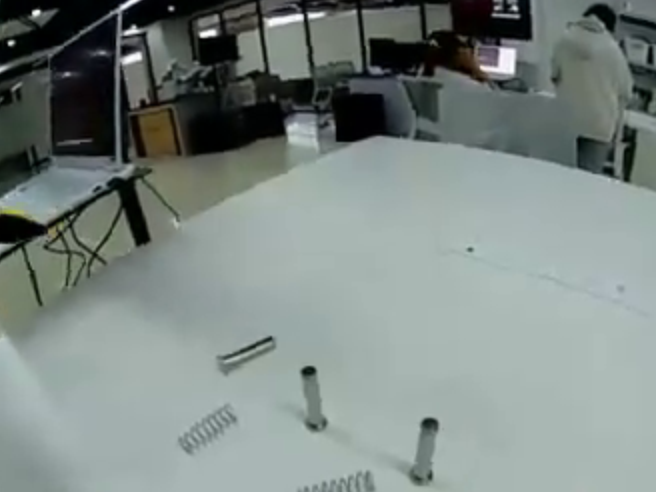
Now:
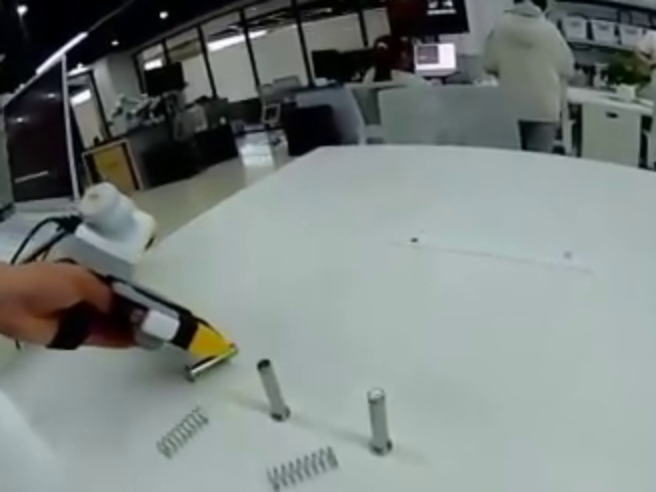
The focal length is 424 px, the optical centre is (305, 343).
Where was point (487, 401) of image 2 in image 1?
[532, 438]
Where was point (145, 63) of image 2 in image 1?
[199, 30]
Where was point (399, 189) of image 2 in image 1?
[453, 192]
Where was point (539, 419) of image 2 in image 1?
[581, 465]
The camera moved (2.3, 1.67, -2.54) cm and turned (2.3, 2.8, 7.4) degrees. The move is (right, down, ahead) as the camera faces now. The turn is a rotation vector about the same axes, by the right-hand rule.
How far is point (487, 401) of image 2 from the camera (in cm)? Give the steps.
Match in image 1: (532, 438)
Lens distortion: too large to triangulate
Estimated depth: about 32.1 cm
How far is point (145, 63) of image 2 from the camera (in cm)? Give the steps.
Match in image 1: (199, 30)
Lens distortion: too large to triangulate
Estimated depth: about 504.6 cm
